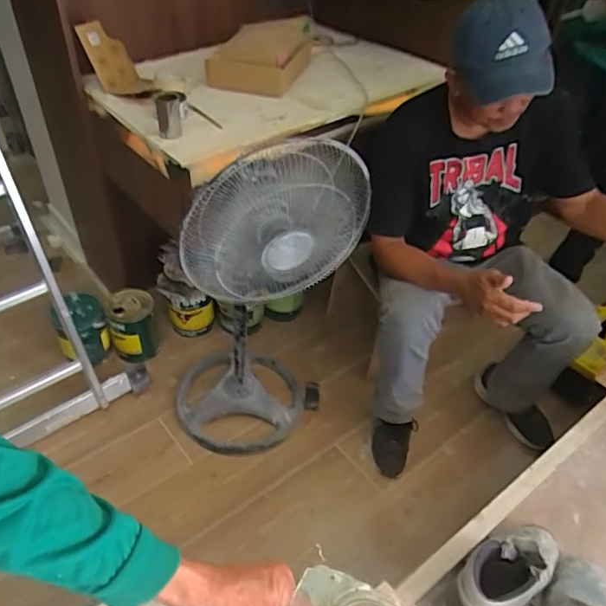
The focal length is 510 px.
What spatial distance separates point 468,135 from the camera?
1294 mm

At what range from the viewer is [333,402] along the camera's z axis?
5.482 feet

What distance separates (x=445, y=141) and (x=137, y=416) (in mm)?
1171

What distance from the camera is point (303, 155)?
39.76 inches

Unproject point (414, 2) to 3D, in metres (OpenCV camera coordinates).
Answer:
(0.273, -0.755, 1.409)

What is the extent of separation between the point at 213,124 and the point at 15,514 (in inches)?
43.84

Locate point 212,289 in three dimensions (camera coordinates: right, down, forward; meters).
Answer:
(-0.205, -0.026, 1.123)

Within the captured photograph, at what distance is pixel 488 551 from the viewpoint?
0.828m

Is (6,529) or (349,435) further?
(349,435)

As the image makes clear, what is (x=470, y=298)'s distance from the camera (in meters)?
1.141

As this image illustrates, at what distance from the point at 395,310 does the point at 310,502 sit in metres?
0.645

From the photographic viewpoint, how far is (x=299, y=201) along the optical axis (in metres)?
1.064

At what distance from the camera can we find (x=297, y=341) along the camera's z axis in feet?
6.063

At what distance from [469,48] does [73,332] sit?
1224mm

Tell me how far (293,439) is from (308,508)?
0.204 m

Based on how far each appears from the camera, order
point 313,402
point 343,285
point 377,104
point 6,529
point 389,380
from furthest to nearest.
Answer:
point 343,285 > point 313,402 > point 377,104 > point 389,380 > point 6,529

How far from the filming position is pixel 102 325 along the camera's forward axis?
163.8 cm

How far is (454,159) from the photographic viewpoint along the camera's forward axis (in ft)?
4.270

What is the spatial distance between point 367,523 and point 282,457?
0.975 feet

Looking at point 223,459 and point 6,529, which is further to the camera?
point 223,459

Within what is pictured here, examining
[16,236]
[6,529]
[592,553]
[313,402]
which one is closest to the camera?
[6,529]

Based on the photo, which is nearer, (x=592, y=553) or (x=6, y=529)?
(x=6, y=529)

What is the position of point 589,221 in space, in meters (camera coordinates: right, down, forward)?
(0.707, -0.194, 1.374)
